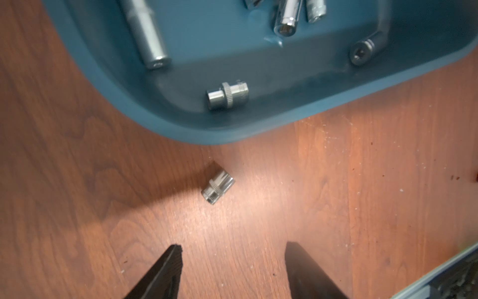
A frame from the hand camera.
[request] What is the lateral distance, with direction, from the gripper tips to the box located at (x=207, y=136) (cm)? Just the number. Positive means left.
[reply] 1.2
